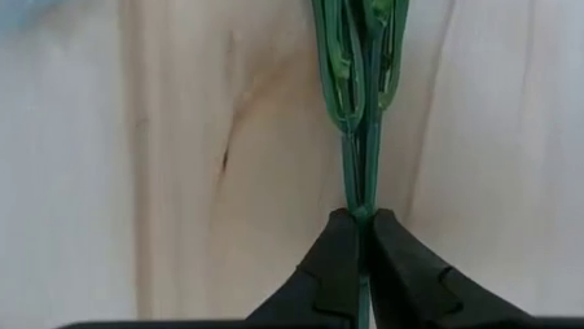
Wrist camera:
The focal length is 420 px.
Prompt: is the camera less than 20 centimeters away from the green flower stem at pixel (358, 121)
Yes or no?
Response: Yes

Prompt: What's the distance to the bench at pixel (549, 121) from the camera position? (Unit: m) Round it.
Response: Roughly 0.10 meters from the viewpoint.

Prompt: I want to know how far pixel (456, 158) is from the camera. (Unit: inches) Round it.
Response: Around 4 inches.

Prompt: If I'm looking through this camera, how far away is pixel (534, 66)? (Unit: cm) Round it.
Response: Around 10 centimeters.

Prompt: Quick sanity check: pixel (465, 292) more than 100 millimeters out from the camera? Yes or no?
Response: No

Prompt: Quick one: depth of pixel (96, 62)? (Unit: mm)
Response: Around 103 millimeters.

